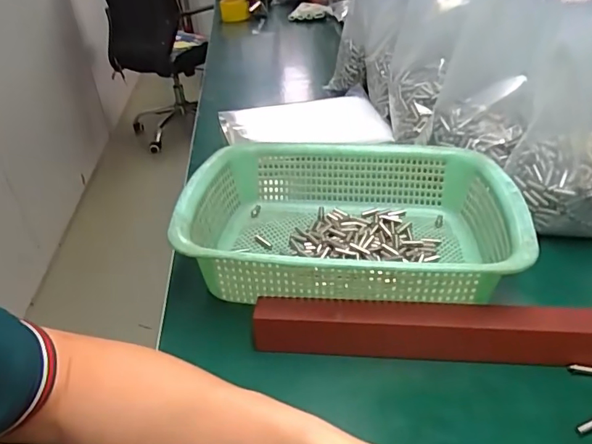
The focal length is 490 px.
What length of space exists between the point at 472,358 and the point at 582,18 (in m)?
0.392

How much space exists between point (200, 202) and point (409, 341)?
0.228 metres

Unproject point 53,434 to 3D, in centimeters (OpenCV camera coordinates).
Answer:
(-15.9, 13.9, 31.9)

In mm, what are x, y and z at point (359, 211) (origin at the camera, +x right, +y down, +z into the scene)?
(72, -12, 554)

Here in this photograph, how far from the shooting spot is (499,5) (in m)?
0.536

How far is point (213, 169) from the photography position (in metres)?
0.497

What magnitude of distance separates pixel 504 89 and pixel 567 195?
0.491ft

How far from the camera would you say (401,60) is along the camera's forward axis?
734 millimetres

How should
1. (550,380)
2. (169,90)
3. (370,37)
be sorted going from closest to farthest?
(550,380), (370,37), (169,90)

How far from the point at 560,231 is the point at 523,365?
0.613 feet

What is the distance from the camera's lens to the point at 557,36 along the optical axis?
1.768 feet

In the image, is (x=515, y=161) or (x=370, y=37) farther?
(x=370, y=37)

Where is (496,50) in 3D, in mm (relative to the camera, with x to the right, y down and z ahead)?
(232, -198, 565)

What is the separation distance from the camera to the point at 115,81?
93.24 inches

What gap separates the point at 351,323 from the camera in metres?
0.373

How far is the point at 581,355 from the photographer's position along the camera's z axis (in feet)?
1.219

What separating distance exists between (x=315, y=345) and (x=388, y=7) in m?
0.606

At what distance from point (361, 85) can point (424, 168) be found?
394mm

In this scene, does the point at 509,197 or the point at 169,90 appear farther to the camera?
the point at 169,90

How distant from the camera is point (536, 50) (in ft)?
1.822

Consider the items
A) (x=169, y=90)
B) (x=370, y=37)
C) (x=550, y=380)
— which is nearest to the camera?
(x=550, y=380)

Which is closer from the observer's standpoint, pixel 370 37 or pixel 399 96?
pixel 399 96

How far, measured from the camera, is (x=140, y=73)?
7.590ft
